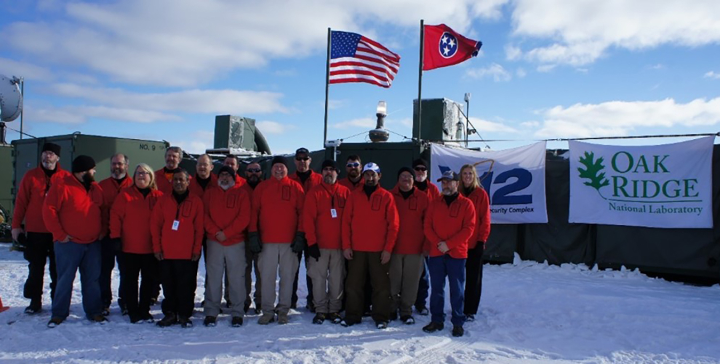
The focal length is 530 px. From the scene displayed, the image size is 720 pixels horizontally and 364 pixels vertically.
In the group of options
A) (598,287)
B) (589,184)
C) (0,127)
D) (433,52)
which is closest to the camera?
(598,287)

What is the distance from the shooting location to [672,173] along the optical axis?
8.20m

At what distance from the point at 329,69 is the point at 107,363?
7.50 meters

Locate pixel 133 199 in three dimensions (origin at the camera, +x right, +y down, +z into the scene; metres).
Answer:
(-2.38, 0.19, 5.61)

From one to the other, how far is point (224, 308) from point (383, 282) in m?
2.01

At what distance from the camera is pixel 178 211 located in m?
5.52

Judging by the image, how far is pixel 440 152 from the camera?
9.92m

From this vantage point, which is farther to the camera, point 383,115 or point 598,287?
point 383,115

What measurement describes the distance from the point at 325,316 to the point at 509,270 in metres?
4.28

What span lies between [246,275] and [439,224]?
2.39m

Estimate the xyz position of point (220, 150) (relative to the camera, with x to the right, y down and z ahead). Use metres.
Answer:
(-3.83, -0.87, 14.66)

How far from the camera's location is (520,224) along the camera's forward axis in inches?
374

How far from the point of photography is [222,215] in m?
5.65

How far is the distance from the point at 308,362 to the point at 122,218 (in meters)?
2.62

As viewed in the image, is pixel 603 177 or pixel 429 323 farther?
pixel 603 177

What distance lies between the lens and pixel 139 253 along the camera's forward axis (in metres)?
5.62

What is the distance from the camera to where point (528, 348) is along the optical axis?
5.04m

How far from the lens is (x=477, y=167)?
9.78m

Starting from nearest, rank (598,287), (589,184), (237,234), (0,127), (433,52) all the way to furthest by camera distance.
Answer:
(237,234) < (598,287) < (589,184) < (433,52) < (0,127)

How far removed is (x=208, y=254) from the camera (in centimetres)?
579

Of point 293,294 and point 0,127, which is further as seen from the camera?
point 0,127

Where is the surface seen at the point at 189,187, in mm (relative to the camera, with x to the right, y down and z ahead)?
(-1899, 56, 5926)

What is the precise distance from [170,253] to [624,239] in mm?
6910
